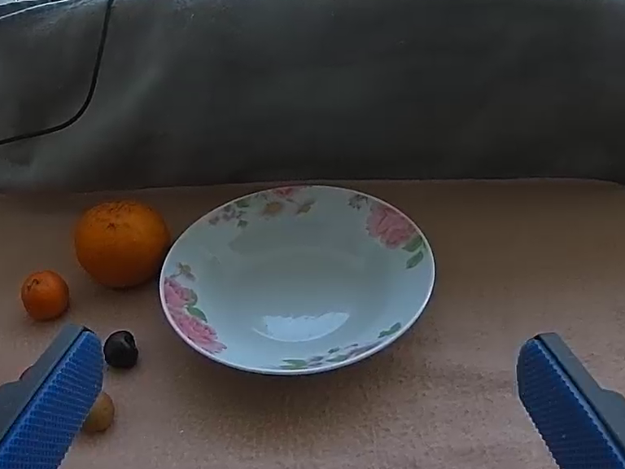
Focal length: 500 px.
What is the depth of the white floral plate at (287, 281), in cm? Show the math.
Physical size ≈ 17.8 cm
Edges: (161, 280), (433, 280)
Apparent size = 433 − 161 = 272 px
Distance from the camera = focal length × physical size ÷ apparent size = 500 × 17.8 ÷ 272 = 32.7 cm
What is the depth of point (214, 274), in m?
0.346
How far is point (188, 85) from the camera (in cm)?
37.4
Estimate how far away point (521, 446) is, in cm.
22.4
